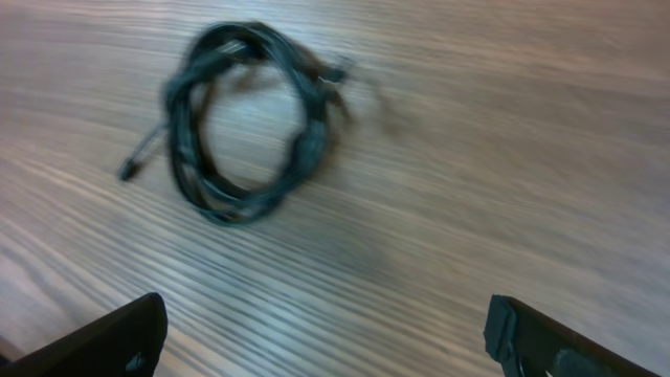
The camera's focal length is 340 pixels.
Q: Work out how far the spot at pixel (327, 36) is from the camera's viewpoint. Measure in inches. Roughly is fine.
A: 8
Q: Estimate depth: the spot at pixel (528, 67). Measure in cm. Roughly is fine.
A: 17
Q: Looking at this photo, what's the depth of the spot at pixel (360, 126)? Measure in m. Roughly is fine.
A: 0.20
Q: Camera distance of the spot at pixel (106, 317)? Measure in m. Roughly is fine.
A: 0.07
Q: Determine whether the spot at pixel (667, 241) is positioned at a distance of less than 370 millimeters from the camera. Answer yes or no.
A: yes
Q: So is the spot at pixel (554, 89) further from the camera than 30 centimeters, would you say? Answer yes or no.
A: no
